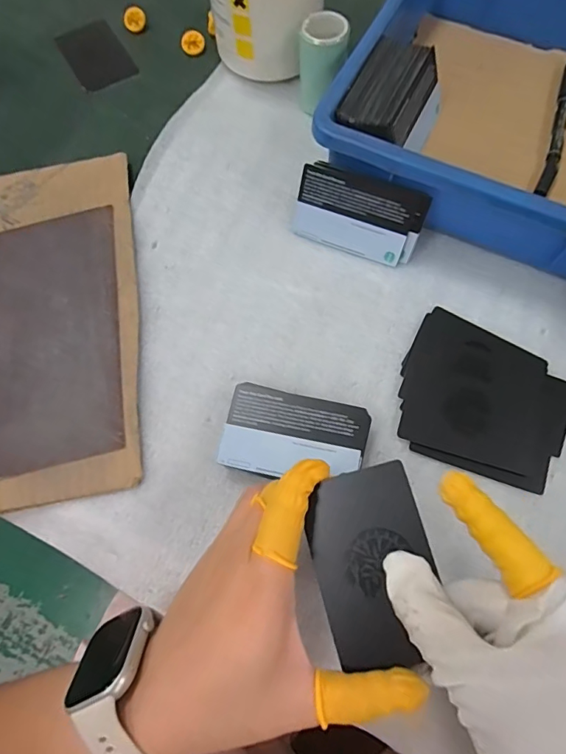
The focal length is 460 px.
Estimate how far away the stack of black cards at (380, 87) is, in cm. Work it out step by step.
Edge pixels: (413, 43), (377, 138)
True size ≈ 7.6 cm
Size in the image = √((413 − 377)² + (138 − 43)²) = 102 px
Distance = focal length × true size ÷ size in the image = 460 × 7.6 ÷ 102 = 34.3 cm
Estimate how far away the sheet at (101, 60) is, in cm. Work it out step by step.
Edge pixels: (78, 27), (114, 84)
True size ≈ 6.3 cm
Size in the image = √((114 − 78)² + (84 − 27)²) = 67 px
Distance = focal length × true size ÷ size in the image = 460 × 6.3 ÷ 67 = 43.3 cm
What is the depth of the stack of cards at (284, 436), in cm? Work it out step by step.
Edge pixels: (225, 423), (364, 452)
True size ≈ 9.1 cm
Size in the image = √((364 − 225)² + (452 − 423)²) = 142 px
Distance = focal length × true size ÷ size in the image = 460 × 9.1 ÷ 142 = 29.5 cm
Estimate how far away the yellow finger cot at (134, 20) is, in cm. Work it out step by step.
Edge pixels: (134, 5), (134, 34)
True size ≈ 2.7 cm
Size in the image = 34 − 5 = 29 px
Distance = focal length × true size ÷ size in the image = 460 × 2.7 ÷ 29 = 42.8 cm
